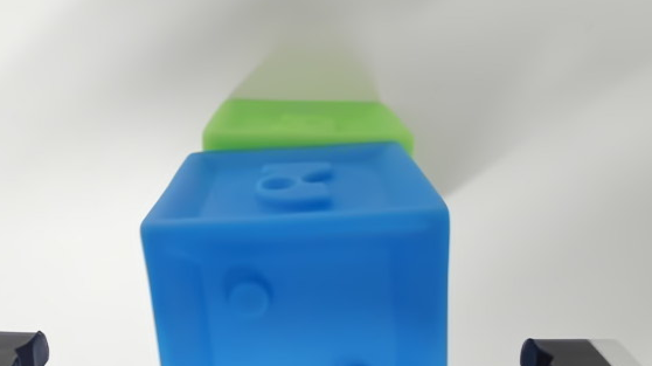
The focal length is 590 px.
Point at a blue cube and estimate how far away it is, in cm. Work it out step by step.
Pixel: (299, 260)
Opposite edges: (154, 312), (446, 304)
Size in pixels = √((446 - 154)² + (312 - 304)²) = 292 px
Physical size ≈ 5.3 cm
Depth = focal length · physical size / size in pixels = 590 · 5.3 / 292 = 10.7 cm
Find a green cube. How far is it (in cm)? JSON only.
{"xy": [244, 123], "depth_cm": 16.5}
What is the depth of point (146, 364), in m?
0.233
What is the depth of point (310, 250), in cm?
10.5
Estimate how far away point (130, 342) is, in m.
0.230
